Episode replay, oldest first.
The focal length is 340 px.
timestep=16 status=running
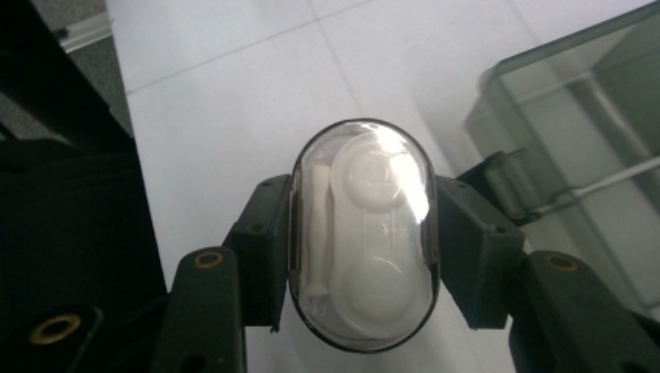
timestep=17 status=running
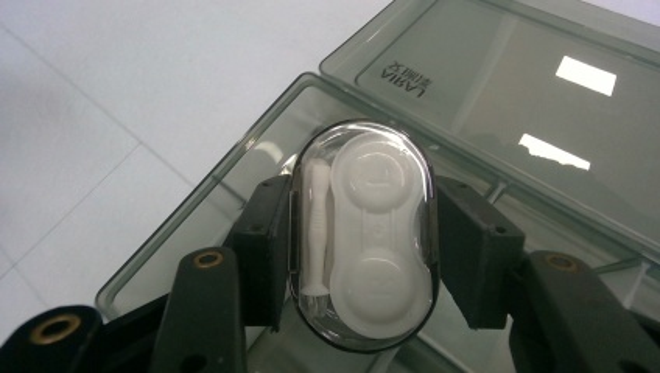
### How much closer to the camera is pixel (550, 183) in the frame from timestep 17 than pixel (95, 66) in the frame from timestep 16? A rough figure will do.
82 centimetres

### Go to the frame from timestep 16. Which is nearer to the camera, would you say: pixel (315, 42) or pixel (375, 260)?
pixel (375, 260)

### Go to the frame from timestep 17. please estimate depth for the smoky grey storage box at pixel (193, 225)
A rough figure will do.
18 centimetres

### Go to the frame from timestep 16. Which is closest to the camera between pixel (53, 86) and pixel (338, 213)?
pixel (338, 213)

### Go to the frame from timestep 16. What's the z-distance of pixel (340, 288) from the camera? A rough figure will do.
8 centimetres

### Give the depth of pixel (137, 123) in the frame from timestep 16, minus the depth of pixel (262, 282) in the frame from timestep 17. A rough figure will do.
10 centimetres

